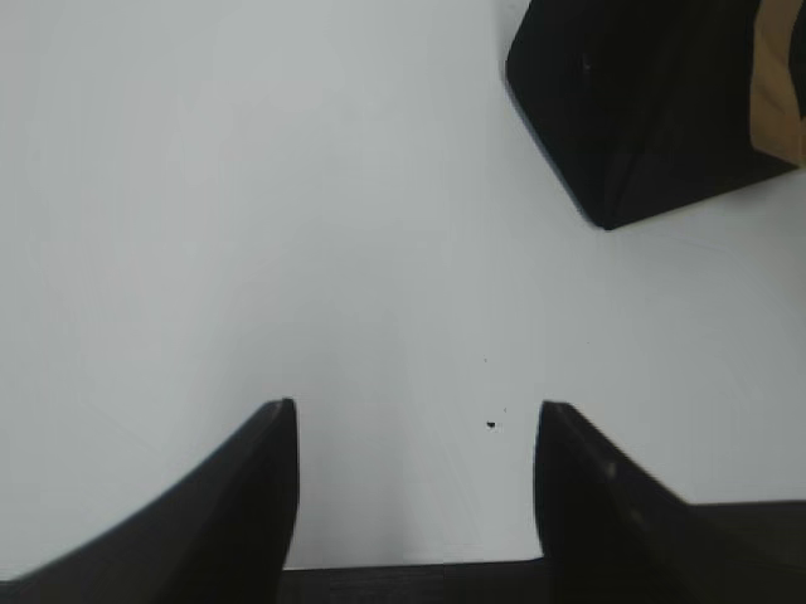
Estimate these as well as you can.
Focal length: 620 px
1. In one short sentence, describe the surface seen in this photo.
It is a smooth, flat, white surface like a tabletop, with a few small dark specks.
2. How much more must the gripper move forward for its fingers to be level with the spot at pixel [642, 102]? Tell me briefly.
Around 0.197 m to go.
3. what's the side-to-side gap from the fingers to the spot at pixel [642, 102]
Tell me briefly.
Looks like 0.105 m to the right.
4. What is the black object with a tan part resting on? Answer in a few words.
On a white surface
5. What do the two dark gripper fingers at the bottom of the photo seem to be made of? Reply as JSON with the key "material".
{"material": "plastic or rubber"}
